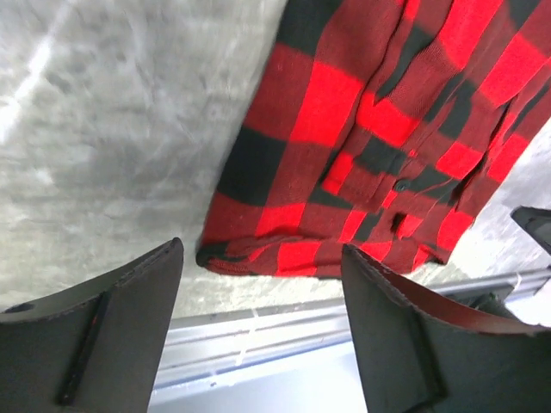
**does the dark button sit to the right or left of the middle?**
right

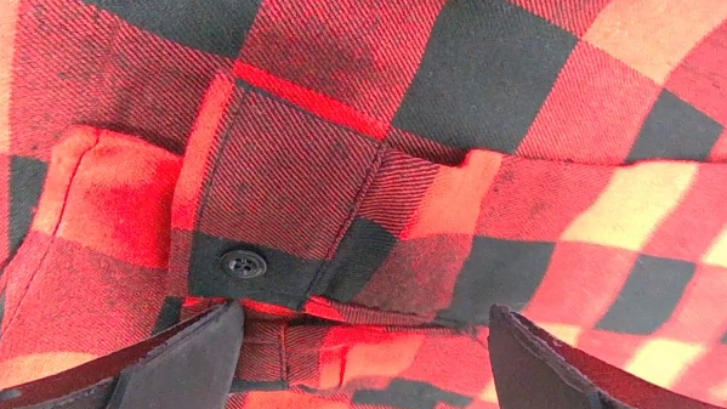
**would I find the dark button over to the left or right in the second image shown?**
left

